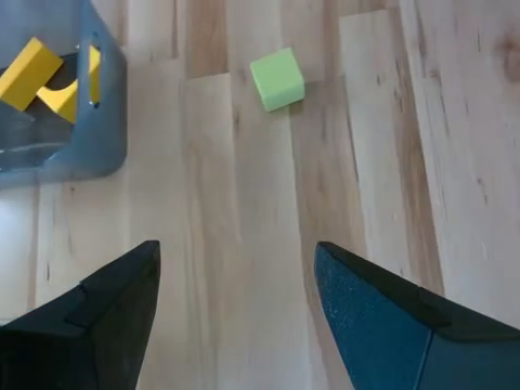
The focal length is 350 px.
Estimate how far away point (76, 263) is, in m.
0.294
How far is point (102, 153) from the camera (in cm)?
26.2
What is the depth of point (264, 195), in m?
0.265
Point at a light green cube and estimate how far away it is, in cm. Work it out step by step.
Location: (277, 79)
Edge pixels: (268, 55), (288, 104)
Span in pixels = √((288 - 268)² + (104 - 55)²) = 53 px
Real span ≈ 3.8 cm
Distance from the camera = focal length × real span / span in pixels = 350 × 3.8 / 53 = 25.1 cm
